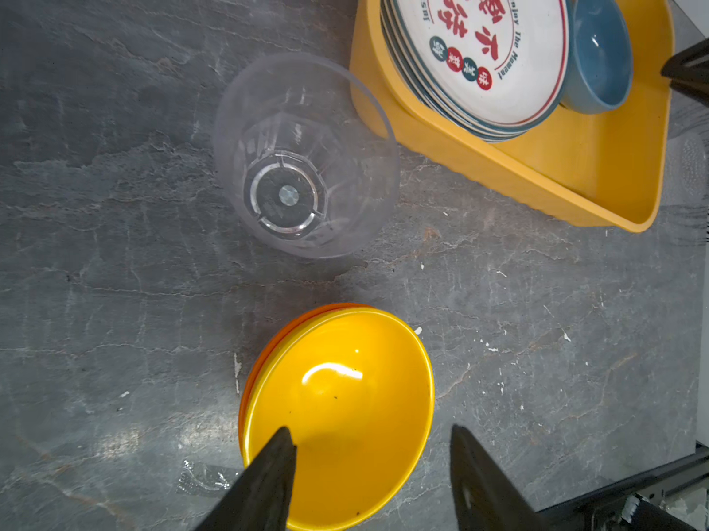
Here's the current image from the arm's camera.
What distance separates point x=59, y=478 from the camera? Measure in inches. 6.7
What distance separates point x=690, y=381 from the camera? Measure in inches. 19.0
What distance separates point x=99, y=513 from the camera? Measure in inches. 6.9
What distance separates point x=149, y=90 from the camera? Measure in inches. 7.4
